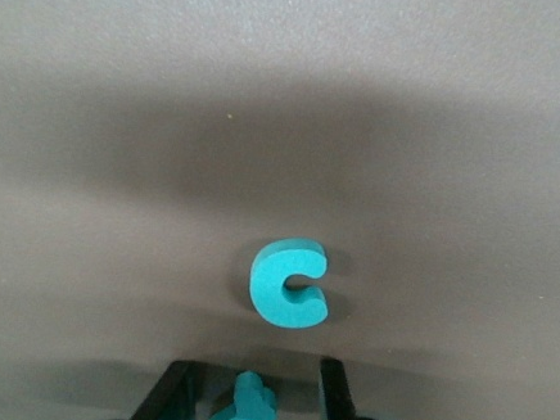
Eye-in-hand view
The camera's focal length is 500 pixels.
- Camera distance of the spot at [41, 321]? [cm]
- Roughly 14.8 cm from the viewpoint.
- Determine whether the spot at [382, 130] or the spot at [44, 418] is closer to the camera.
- The spot at [382, 130], I think.
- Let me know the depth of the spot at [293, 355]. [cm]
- Maybe 15.3 cm.
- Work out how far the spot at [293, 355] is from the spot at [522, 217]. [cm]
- I get 7.8 cm.
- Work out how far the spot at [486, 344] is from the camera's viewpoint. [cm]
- I'd estimate 15.3 cm.
